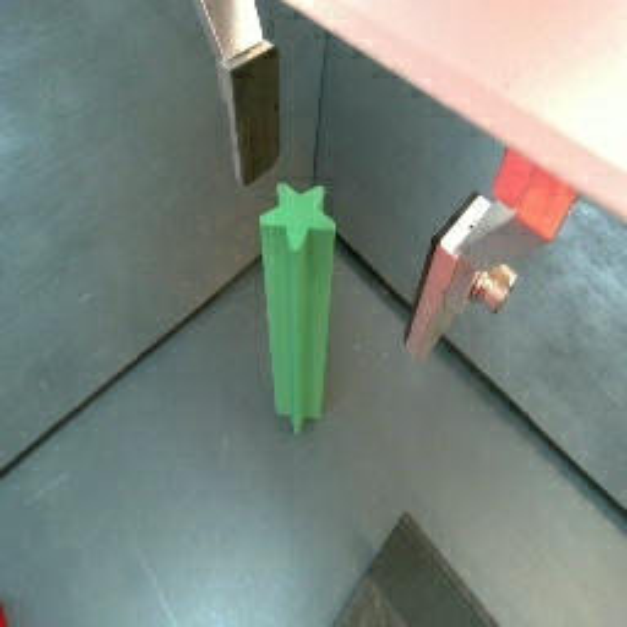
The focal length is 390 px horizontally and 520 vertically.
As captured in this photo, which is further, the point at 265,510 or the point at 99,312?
the point at 99,312

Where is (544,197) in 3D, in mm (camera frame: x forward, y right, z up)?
(85, 53, 20)

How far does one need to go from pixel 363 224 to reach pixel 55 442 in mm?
288

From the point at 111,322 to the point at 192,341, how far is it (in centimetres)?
6.3

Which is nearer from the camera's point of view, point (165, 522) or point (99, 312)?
point (165, 522)

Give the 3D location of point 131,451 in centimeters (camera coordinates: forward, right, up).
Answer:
(28.2, -12.9, -7.5)

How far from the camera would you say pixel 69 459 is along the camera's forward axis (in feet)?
0.913

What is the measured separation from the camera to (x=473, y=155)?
1.022 ft

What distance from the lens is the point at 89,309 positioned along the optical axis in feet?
0.947

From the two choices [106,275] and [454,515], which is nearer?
[454,515]

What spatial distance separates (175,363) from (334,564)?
6.70 inches

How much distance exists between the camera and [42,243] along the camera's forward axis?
27.1cm

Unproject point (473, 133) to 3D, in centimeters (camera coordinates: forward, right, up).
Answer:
(31.2, 13.7, 11.2)

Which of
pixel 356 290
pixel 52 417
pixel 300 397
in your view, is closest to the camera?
pixel 300 397

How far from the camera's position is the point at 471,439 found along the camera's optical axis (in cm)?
29.0

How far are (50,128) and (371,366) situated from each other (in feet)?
0.900

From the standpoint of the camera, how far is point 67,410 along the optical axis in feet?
0.933

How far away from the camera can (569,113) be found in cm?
6.2

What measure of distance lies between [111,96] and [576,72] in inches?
12.30

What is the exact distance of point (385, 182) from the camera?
35.0 centimetres

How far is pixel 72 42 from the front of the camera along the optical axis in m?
0.275

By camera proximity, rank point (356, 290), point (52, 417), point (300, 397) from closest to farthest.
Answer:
point (300, 397)
point (52, 417)
point (356, 290)

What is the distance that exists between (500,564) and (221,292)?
0.877 ft
